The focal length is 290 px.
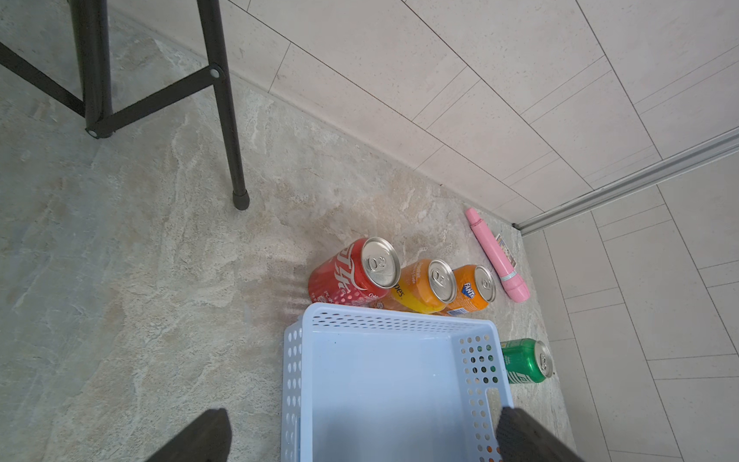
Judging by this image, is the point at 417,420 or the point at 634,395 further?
the point at 634,395

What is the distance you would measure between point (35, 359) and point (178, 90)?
21.5cm

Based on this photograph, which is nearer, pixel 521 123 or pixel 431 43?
pixel 431 43

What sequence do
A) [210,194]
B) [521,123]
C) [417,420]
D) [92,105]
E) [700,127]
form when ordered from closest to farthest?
[92,105]
[210,194]
[417,420]
[521,123]
[700,127]

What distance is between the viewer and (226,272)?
1.015ft

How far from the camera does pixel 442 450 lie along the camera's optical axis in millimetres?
394

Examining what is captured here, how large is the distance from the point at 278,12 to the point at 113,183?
27.2 centimetres

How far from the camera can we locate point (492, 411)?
433mm

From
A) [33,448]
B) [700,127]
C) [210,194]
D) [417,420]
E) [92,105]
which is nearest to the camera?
[33,448]

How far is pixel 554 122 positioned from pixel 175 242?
646mm

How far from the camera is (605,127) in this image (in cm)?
59.1

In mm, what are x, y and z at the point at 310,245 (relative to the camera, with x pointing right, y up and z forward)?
(-80, -21, 389)

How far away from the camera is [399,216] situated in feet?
1.743

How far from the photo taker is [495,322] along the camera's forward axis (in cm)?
60.7

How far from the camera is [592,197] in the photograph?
77.4 cm

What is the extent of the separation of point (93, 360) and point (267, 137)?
11.75 inches

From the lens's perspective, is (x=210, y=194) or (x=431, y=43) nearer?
(x=210, y=194)

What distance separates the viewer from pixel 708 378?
56.0 centimetres

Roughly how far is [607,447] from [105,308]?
946mm

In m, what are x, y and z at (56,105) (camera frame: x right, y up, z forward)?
(-0.291, 0.109, 0.274)

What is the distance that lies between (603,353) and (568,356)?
7.4 centimetres

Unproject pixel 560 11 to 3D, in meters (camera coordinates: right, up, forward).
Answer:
(0.251, 0.269, 0.409)

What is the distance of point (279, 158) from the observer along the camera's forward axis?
411mm
